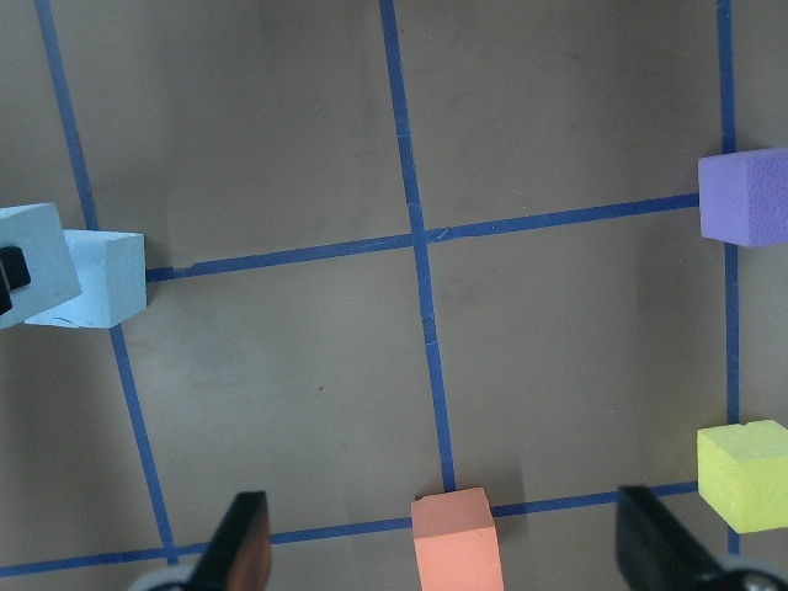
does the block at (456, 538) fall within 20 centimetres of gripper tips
no

